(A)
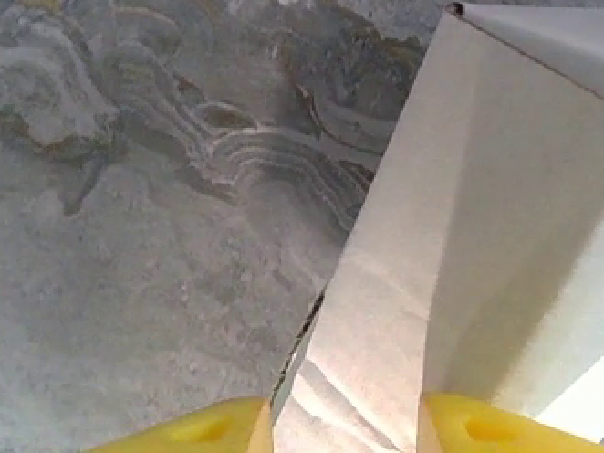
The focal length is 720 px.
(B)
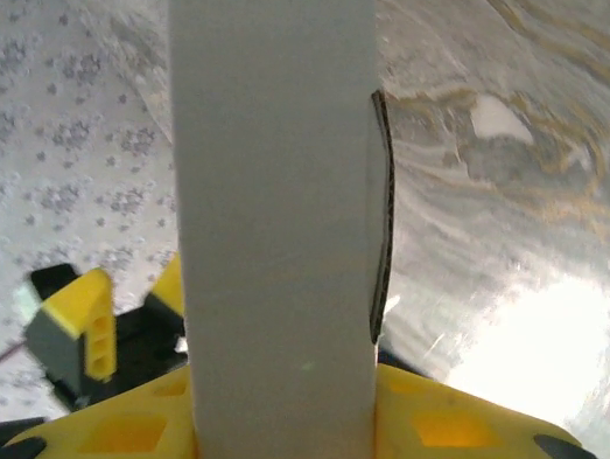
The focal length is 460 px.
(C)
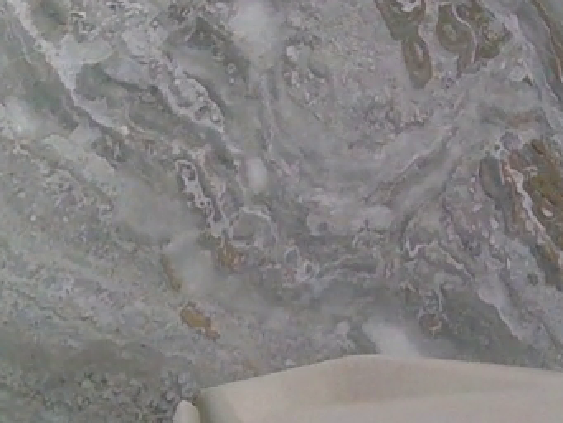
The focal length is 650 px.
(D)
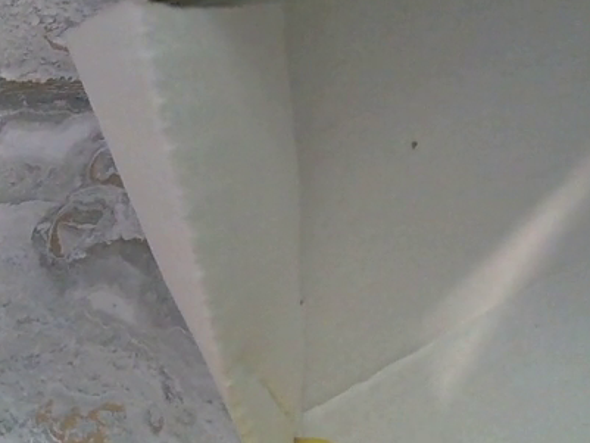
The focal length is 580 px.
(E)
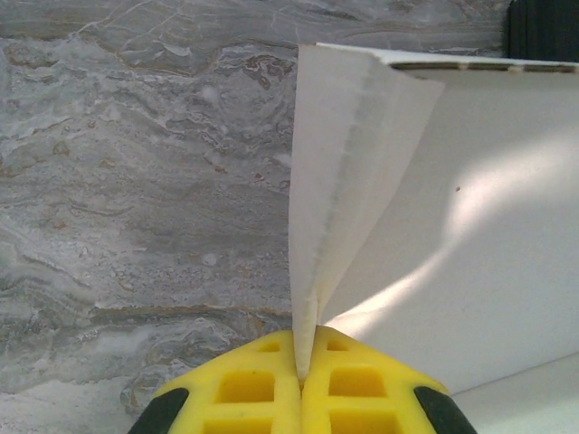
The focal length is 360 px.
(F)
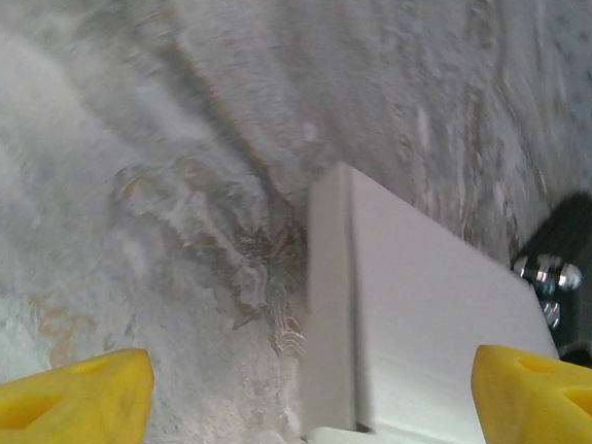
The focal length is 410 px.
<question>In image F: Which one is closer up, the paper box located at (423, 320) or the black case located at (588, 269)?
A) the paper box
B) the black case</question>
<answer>A)</answer>
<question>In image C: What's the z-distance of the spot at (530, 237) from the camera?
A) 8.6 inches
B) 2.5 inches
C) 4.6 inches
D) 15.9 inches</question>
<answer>A)</answer>
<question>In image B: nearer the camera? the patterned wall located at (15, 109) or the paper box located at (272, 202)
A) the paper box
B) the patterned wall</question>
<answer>A)</answer>
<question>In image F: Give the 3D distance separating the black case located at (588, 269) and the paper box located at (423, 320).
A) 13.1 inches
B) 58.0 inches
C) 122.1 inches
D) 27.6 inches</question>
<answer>A)</answer>
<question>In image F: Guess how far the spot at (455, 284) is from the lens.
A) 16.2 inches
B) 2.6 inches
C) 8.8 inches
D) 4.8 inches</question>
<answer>C)</answer>
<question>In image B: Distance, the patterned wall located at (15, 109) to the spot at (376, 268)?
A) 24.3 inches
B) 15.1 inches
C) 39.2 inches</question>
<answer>A)</answer>
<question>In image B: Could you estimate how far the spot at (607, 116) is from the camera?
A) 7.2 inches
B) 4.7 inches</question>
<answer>B)</answer>
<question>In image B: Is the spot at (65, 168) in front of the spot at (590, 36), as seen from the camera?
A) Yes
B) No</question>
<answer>B)</answer>
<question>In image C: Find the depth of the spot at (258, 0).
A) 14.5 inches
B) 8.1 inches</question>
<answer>B)</answer>
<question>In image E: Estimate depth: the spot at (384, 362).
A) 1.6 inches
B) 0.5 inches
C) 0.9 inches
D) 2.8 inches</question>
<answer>D)</answer>
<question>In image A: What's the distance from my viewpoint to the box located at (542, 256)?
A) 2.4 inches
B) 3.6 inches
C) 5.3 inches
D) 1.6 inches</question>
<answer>B)</answer>
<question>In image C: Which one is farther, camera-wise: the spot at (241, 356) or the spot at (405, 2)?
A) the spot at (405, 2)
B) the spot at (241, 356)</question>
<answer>A)</answer>
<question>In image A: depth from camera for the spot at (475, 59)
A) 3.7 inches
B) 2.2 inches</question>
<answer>A)</answer>
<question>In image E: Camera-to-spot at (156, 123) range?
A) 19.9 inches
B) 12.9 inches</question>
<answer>B)</answer>
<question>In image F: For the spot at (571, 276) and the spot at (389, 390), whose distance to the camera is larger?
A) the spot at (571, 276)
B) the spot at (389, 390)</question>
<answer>A)</answer>
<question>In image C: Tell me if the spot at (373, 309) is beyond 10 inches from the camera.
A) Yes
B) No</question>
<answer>B)</answer>
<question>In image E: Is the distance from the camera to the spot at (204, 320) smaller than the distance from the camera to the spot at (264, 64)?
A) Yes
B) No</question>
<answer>A)</answer>
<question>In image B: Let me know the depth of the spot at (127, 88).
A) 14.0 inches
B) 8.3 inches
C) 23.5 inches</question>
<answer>C)</answer>
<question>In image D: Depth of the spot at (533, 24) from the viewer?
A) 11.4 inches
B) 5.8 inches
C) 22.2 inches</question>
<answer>B)</answer>
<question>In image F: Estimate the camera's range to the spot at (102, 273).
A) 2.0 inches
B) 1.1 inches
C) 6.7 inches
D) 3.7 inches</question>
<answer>C)</answer>
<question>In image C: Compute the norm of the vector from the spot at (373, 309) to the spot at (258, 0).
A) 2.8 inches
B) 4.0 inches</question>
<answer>B)</answer>
